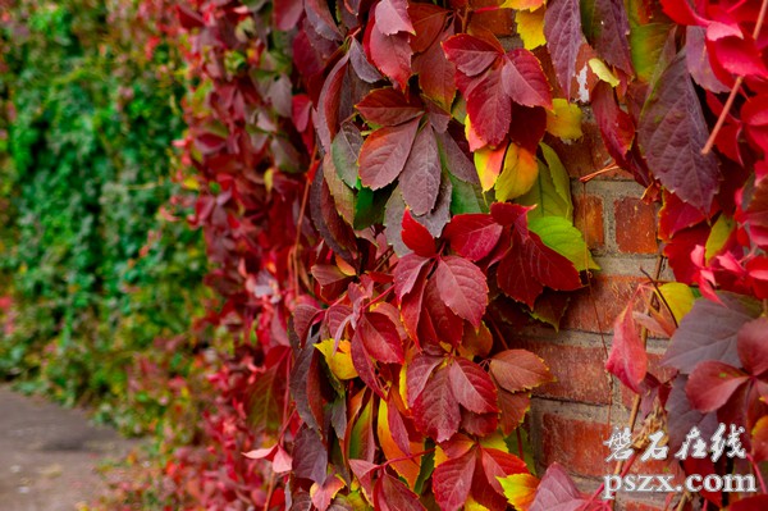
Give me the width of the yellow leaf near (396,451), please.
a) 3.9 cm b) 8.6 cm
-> a
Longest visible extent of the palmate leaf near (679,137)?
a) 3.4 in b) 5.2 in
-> b
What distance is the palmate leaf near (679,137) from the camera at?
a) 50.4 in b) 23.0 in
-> a
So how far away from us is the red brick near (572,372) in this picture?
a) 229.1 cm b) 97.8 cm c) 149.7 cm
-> c
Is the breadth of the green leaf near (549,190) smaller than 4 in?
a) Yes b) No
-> a
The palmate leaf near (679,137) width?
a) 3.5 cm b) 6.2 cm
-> b
